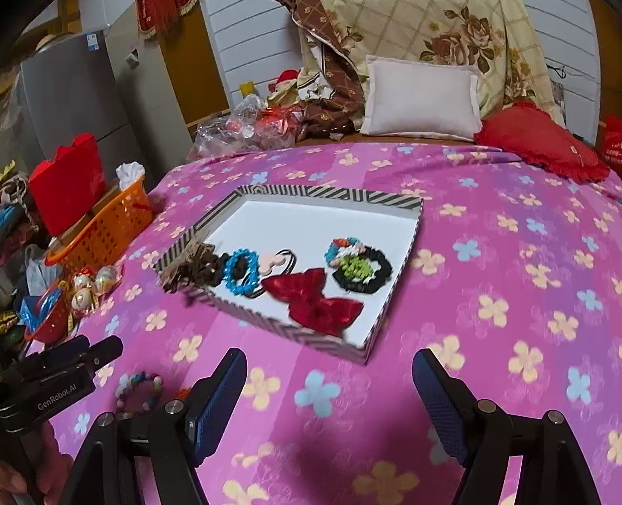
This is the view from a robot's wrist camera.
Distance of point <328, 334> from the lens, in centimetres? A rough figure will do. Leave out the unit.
21

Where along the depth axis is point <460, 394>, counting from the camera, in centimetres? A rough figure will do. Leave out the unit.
7

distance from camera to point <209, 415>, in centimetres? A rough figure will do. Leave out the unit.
7

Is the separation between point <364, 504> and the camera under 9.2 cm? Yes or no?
No.

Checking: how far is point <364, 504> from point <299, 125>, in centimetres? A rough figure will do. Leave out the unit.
99

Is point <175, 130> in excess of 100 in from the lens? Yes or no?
No.

